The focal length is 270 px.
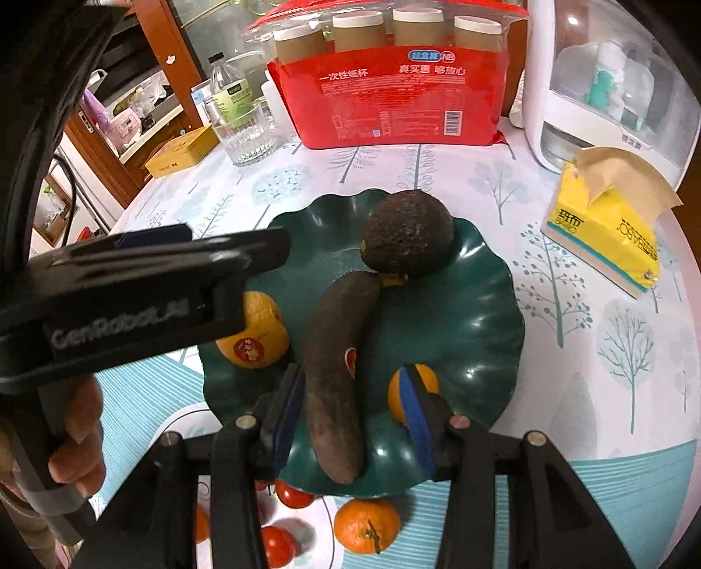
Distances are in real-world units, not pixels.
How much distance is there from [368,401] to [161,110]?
69.44 inches

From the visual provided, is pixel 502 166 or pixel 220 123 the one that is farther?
pixel 220 123

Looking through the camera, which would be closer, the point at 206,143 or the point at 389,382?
the point at 389,382

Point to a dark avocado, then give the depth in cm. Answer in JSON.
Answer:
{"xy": [408, 234], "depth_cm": 17.2}

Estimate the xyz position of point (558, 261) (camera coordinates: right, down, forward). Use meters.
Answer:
(0.194, -0.037, 0.194)

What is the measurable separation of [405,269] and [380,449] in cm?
12.3

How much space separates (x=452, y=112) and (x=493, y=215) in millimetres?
149

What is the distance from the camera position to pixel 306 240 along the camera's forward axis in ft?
0.78

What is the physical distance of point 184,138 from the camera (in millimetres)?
432

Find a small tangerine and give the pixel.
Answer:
(395, 398)

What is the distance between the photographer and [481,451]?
5.8 centimetres

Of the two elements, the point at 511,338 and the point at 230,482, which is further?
the point at 511,338

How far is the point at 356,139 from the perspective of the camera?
12.39 inches

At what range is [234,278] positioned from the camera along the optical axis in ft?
0.20

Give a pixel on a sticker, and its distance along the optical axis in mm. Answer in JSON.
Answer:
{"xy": [249, 352], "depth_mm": 161}

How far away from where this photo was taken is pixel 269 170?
34.0cm

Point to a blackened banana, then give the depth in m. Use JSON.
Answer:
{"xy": [333, 377], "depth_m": 0.148}

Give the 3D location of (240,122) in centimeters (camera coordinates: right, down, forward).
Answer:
(-16.5, -26.5, 30.7)

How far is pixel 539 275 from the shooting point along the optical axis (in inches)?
7.57

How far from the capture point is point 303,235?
0.24m

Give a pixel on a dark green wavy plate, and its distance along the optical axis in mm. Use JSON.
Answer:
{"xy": [482, 307], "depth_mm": 175}

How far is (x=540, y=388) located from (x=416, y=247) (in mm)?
139
